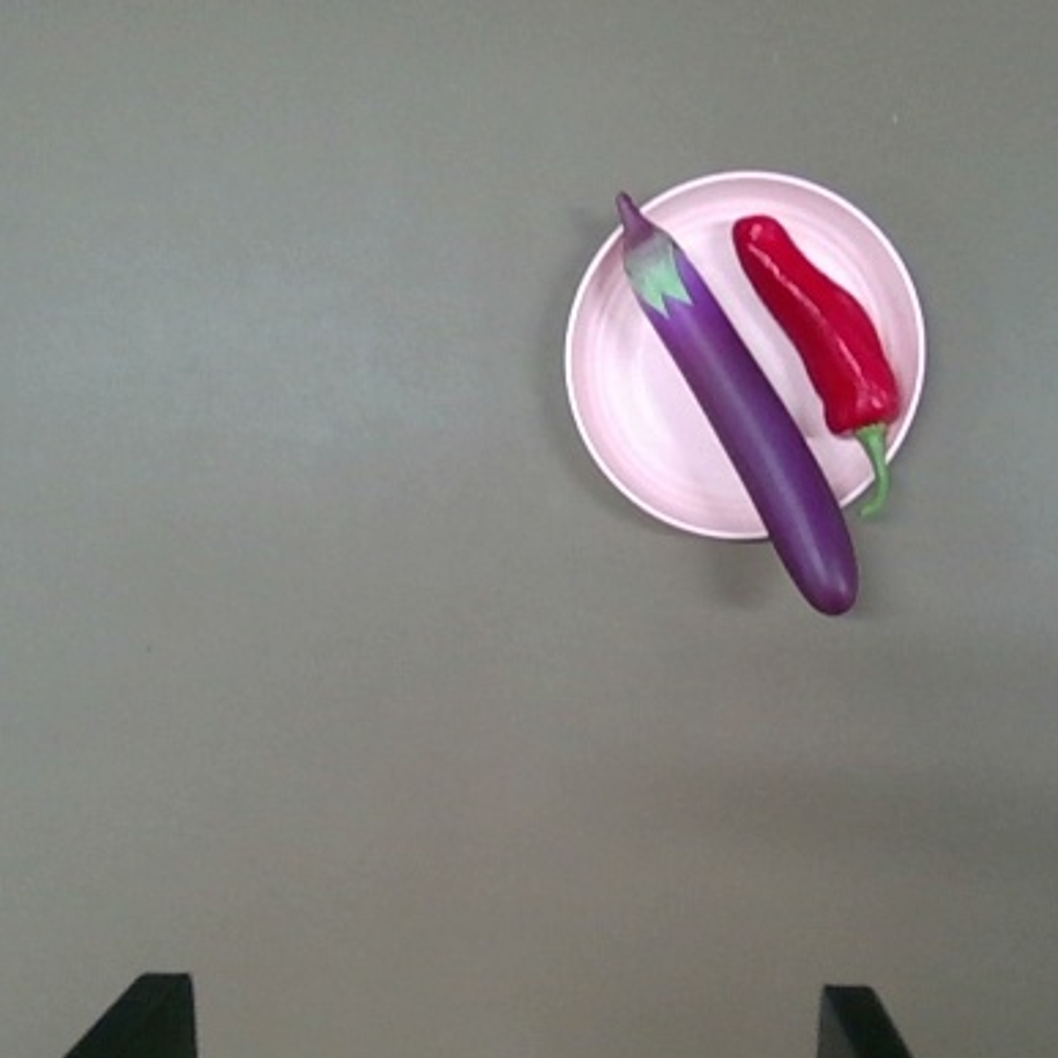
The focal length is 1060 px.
> Before the grasp: does the purple eggplant fit within a 18 millimetres grip aperture?
nope
> What's the overall length of the purple eggplant in mm? A rough figure will do. Say it as you would aloud.
two hundred fifty-one millimetres
> What's the camera depth reading for the pink plate in mm? A rough figure will do. Say it as you would aloud.
six hundred fifteen millimetres
